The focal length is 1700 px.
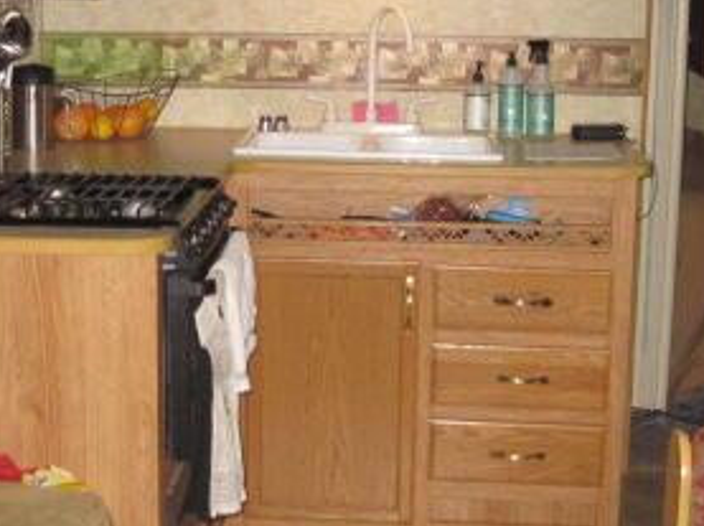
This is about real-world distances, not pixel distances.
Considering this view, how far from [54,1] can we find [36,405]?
1.85 m

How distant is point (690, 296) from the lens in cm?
549

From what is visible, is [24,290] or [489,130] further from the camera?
[489,130]

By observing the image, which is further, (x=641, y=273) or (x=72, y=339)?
(x=641, y=273)

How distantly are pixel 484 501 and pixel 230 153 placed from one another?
3.49 ft

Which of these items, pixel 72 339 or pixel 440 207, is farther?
pixel 440 207

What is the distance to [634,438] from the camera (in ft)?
16.7

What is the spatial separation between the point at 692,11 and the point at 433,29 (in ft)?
7.81

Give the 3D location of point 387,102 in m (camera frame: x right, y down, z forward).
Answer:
(0.10, -0.45, 4.74)

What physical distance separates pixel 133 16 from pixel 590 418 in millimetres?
1690

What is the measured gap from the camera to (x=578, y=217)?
4.10m

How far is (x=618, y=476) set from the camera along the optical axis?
4.18 meters

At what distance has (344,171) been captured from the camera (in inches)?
160

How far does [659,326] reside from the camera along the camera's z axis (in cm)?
506

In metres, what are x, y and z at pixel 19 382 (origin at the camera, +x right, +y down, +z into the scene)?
(-0.63, 0.23, 3.18)

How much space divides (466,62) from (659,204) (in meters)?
0.72

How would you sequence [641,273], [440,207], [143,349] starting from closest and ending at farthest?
1. [143,349]
2. [440,207]
3. [641,273]

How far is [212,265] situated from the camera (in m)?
3.49

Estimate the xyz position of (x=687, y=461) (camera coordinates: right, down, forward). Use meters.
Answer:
(0.39, 0.23, 2.06)

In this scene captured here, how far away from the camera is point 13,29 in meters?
4.04

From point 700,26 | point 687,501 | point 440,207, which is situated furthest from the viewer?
point 700,26

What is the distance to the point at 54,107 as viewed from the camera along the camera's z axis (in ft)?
14.9

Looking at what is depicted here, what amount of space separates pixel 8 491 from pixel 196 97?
2.12 metres
